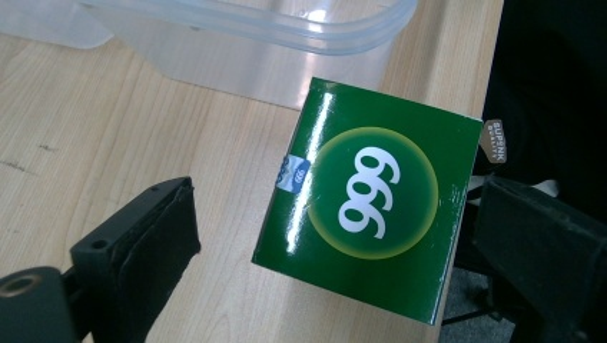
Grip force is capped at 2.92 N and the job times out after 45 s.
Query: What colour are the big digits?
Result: White
Query: Give me the range from the camera to the spot at pixel (304, 159). Answer in m. A rough figure will do. Answer in a sentence.
Result: The spot at pixel (304, 159) sits about 0.13 metres away.
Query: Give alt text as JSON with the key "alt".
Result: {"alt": "A glossy green box marked 999 on a wooden table between dark gripper fingers, with a clear plastic tub behind it"}
Query: Camera distance of the green box at (368, 196) (m)? A rough figure will do. Tell me briefly.
Result: 0.13 metres or so.
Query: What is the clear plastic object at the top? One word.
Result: Container
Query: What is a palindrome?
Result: A palindrome is a word or phrase that reads the same forwards and backwards.
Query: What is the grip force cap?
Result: 2.92 N
